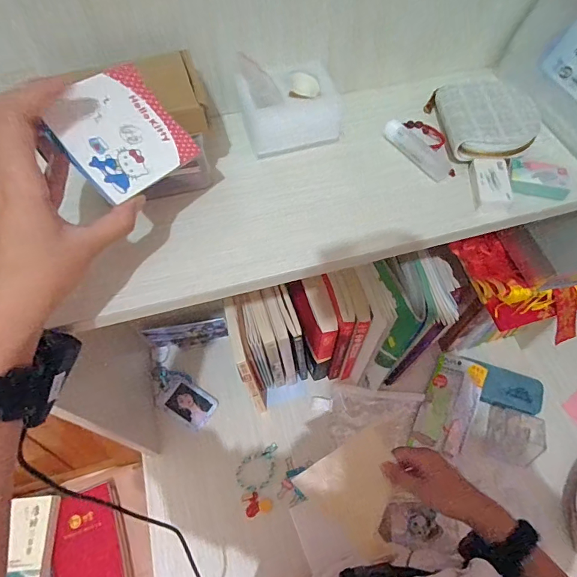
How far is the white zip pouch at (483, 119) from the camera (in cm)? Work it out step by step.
Edges: (425, 111), (538, 111)
True span ≈ 11.8 cm
Span in the image = 538 - 425 = 113 px
Focal length ≈ 410 px
Depth = focal length × true span / span in the image = 410 × 11.8 / 113 = 42.8 cm
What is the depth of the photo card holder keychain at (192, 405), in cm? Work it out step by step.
Edges: (168, 383), (213, 415)
True span ≈ 10.6 cm
Span in the image = √((213 - 168)² + (415 - 383)²) = 55 px
Depth = focal length × true span / span in the image = 410 × 10.6 / 55 = 79.0 cm
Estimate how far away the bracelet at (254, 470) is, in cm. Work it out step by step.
Edges: (277, 445), (241, 488)
True span ≈ 10.1 cm
Span in the image = √((277 - 241)² + (488 - 445)²) = 56 px
Depth = focal length × true span / span in the image = 410 × 10.1 / 56 = 73.9 cm
